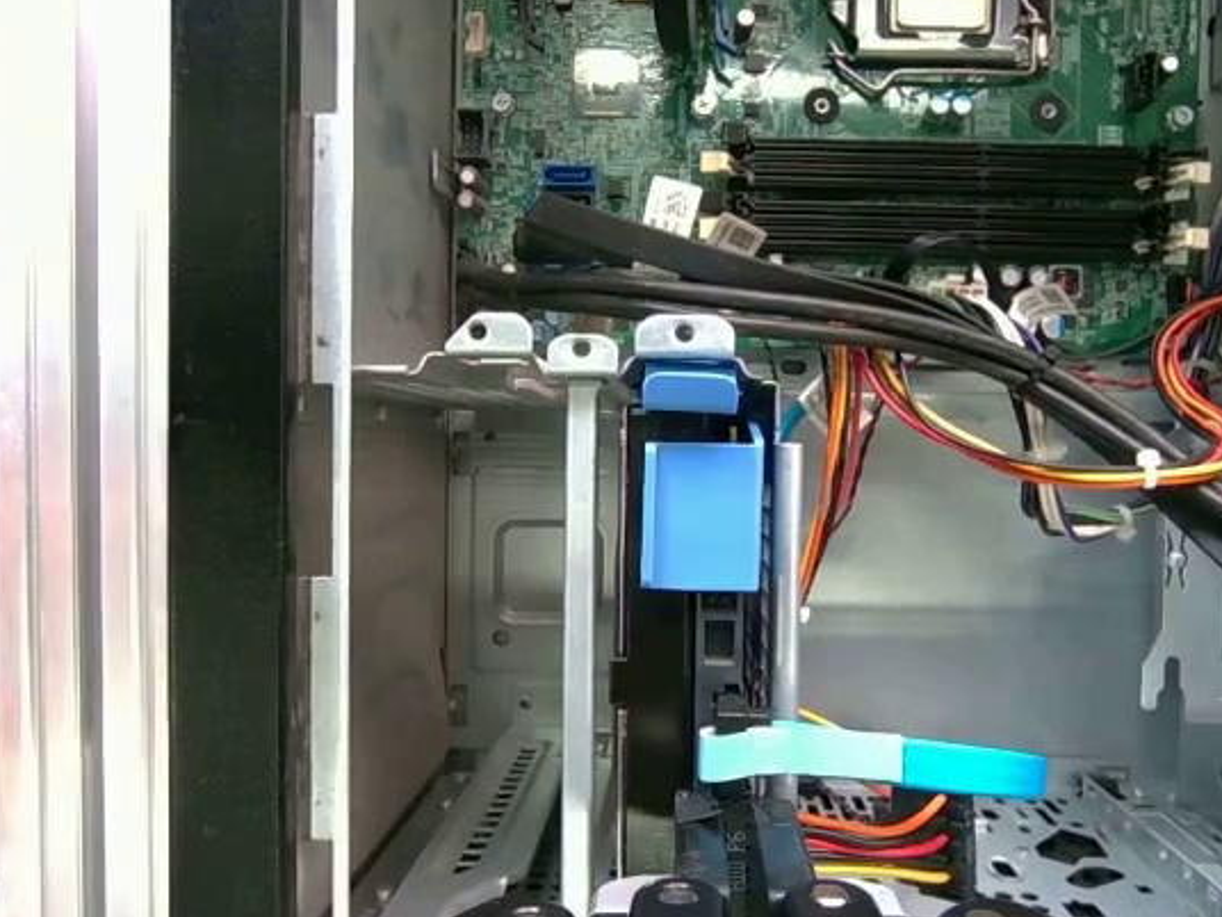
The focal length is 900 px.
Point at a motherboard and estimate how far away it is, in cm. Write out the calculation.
Location: (865, 55)
Endpoints: (459, 135), (1195, 135)
Apparent span = 1195 - 459 = 736 px
Physical span: about 24.3 cm
Distance from the camera = focal length * physical span / apparent span = 900 * 24.3 / 736 = 29.7 cm
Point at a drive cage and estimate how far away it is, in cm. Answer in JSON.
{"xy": [694, 516], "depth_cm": 15.9}
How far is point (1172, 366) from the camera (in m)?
0.267
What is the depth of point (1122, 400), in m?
0.299
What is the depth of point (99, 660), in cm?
32.0
